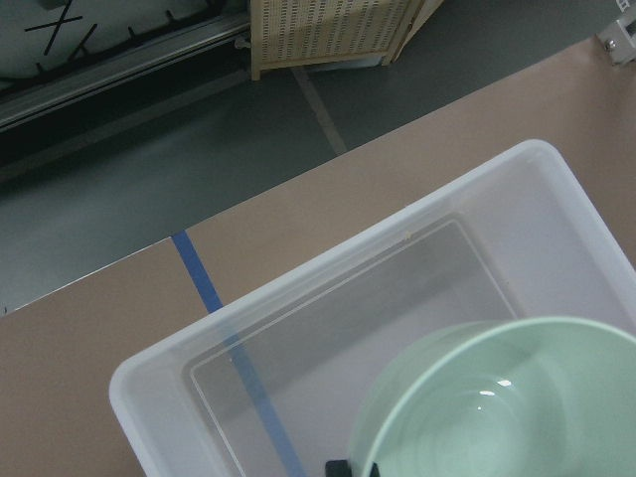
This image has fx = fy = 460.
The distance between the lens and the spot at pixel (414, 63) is 134cm.
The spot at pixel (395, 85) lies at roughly 132cm from the camera.
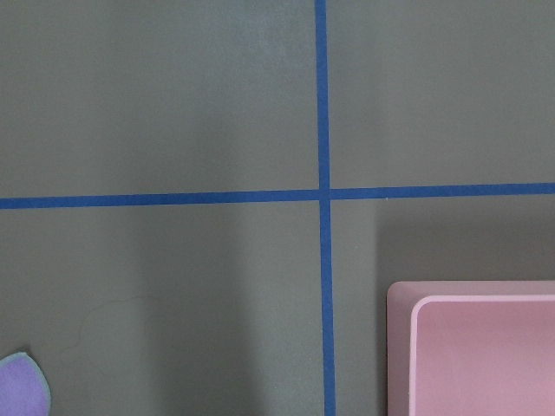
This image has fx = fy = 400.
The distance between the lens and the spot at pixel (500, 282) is 35cm.
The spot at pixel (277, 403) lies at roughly 37cm from the camera.
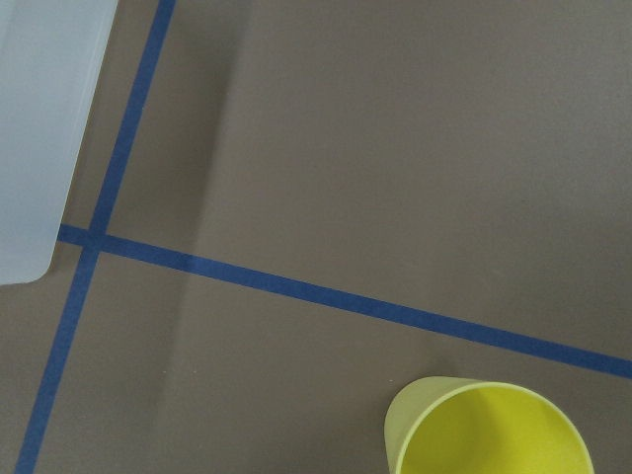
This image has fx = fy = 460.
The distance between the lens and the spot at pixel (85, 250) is 26cm.
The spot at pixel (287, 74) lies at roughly 27cm from the camera.
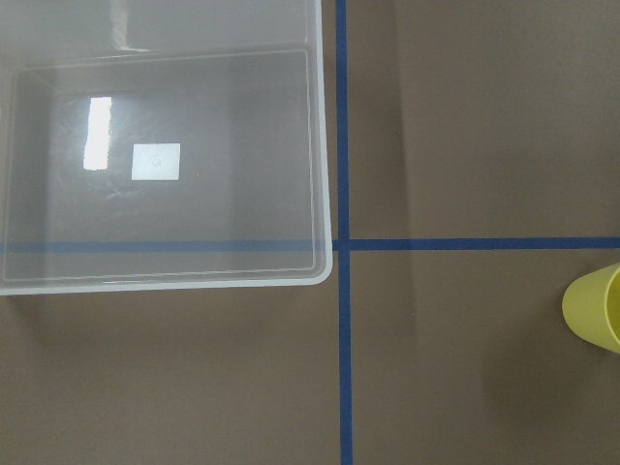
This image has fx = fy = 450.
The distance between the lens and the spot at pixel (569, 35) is 41cm.
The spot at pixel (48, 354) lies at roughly 40cm from the camera.
